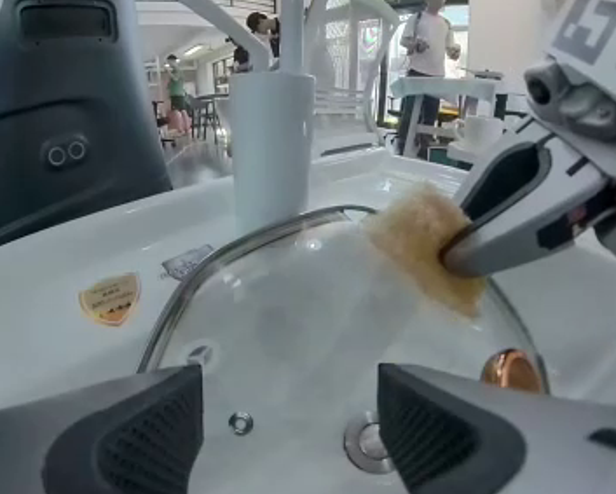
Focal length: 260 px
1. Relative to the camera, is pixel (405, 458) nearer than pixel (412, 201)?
yes
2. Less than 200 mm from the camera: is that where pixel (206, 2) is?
yes
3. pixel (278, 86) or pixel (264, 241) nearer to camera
Closer: pixel (278, 86)
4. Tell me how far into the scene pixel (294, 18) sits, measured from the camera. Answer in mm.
Around 129 mm.
